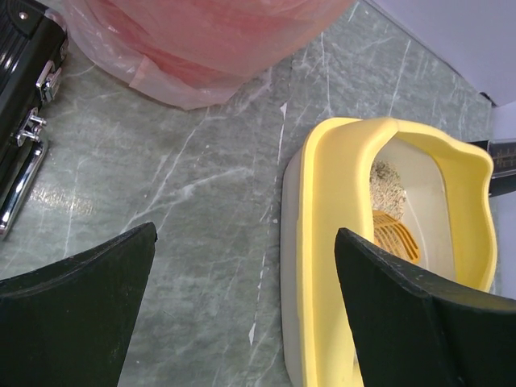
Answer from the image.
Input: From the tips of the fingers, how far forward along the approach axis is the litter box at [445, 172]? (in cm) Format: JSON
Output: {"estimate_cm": 24.6}
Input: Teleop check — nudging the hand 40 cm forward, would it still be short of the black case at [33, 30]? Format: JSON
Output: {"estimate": false}
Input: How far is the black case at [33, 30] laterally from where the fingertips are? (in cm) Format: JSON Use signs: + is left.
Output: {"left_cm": 17.8}
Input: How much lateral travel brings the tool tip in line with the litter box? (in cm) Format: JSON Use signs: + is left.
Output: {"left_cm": -28.4}
